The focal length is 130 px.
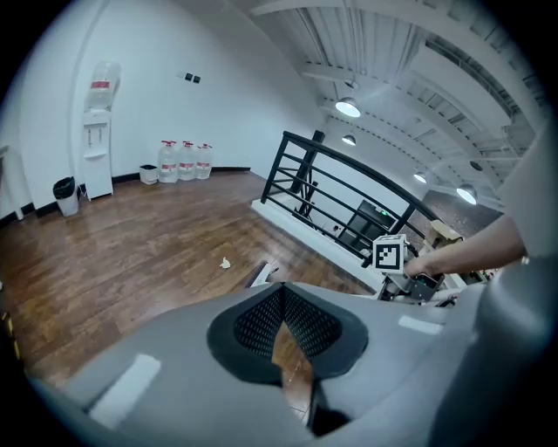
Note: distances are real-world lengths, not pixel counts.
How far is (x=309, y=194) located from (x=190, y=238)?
3584 mm

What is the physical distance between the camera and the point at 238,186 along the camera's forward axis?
2133 millimetres

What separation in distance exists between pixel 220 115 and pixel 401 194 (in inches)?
103.03

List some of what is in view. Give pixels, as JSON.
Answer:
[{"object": "black railing", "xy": [336, 196]}]

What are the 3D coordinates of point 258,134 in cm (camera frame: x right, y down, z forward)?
(-46.9, -188.7, 259.6)

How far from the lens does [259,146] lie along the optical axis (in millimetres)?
2858

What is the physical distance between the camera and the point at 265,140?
9.487 feet

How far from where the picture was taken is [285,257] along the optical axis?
46.32 inches

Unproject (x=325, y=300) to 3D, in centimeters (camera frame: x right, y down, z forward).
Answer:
(3.1, 5.5, 7.7)

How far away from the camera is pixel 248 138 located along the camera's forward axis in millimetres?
2444

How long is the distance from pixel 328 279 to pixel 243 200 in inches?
56.28

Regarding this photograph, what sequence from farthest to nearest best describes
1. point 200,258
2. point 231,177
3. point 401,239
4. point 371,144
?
point 371,144
point 231,177
point 200,258
point 401,239

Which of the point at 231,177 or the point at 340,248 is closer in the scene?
the point at 340,248

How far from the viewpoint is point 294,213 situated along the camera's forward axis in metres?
1.519

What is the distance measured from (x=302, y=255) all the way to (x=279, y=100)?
3271 mm

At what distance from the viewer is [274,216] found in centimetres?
160.9

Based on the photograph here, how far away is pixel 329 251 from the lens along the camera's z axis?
1.391 meters

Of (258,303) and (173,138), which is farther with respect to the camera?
(173,138)
